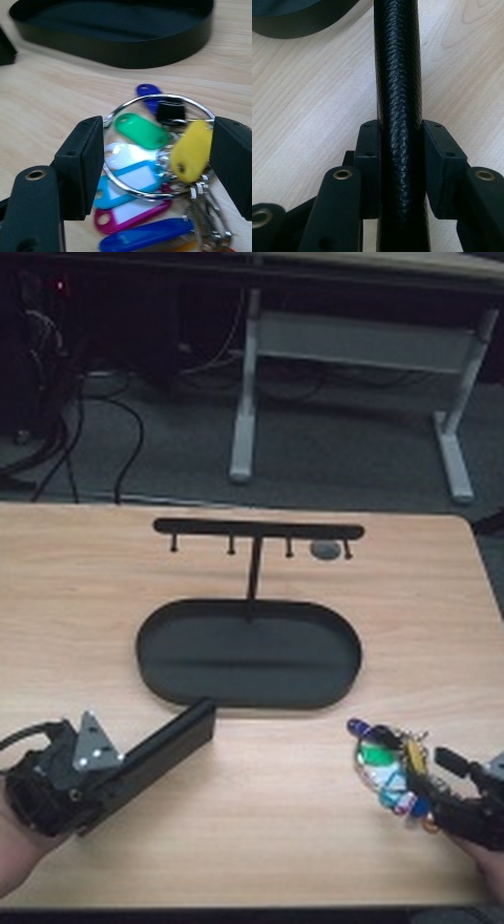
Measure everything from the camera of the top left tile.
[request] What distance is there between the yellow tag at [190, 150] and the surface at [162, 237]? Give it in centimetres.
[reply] 4.8 centimetres
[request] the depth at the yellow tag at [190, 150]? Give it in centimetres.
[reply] 12.5 centimetres
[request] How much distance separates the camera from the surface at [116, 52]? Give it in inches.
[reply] 8.8 inches
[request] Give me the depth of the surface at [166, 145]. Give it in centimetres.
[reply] 15.1 centimetres
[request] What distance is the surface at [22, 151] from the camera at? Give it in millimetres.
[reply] 180 millimetres
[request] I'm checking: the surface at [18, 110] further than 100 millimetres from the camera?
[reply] yes
